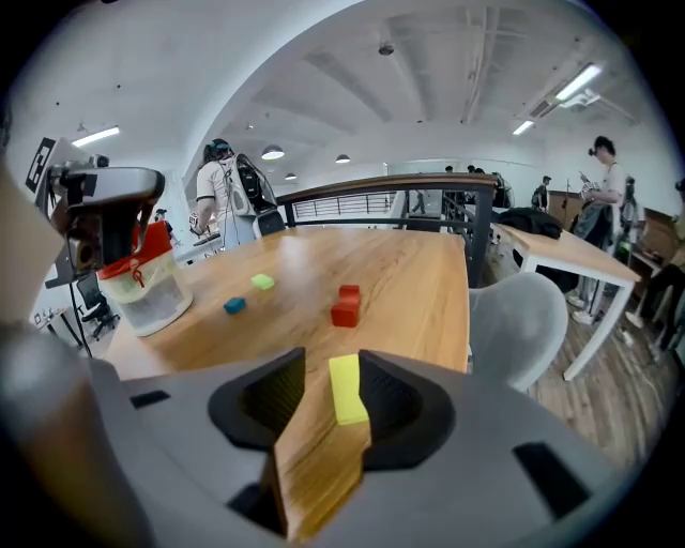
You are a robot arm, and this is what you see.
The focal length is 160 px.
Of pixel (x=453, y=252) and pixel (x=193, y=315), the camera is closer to pixel (x=193, y=315).
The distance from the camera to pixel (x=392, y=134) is 4.36m.
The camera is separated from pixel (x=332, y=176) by 6.29m.
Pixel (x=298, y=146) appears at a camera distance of 5.03m.
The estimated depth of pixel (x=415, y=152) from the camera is 4.64m.
